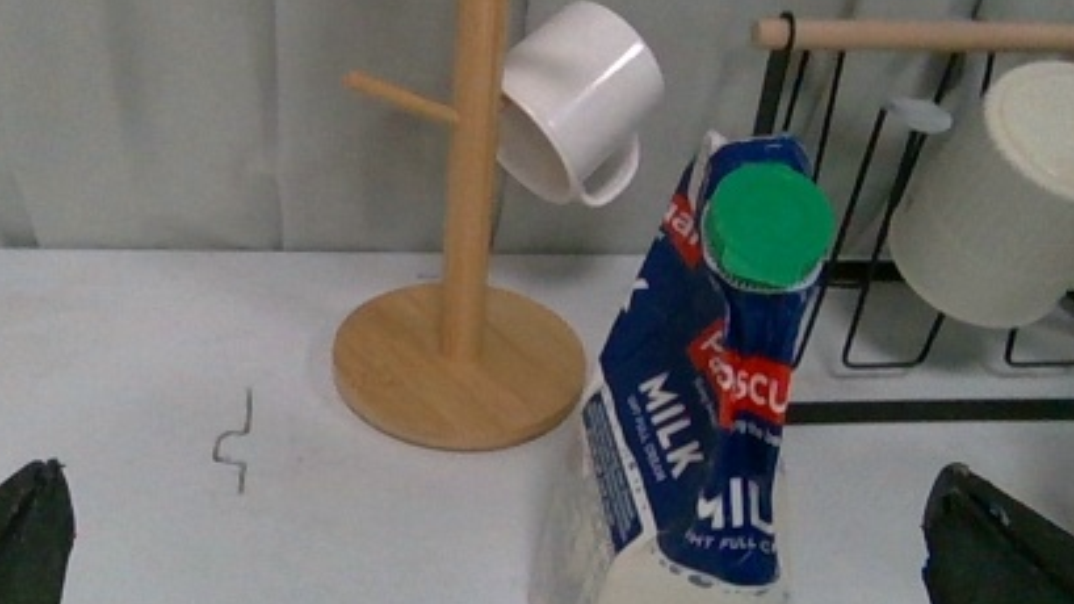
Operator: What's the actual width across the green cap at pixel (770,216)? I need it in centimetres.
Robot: 3.0cm
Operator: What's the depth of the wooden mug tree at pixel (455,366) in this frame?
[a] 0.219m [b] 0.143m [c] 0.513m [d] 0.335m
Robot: [c]
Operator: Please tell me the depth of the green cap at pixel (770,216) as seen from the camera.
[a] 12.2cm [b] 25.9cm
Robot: [b]
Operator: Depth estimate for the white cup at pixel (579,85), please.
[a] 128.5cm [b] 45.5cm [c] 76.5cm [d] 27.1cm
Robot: [b]
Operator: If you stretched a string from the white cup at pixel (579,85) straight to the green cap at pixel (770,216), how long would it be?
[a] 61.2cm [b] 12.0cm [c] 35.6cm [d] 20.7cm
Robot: [d]
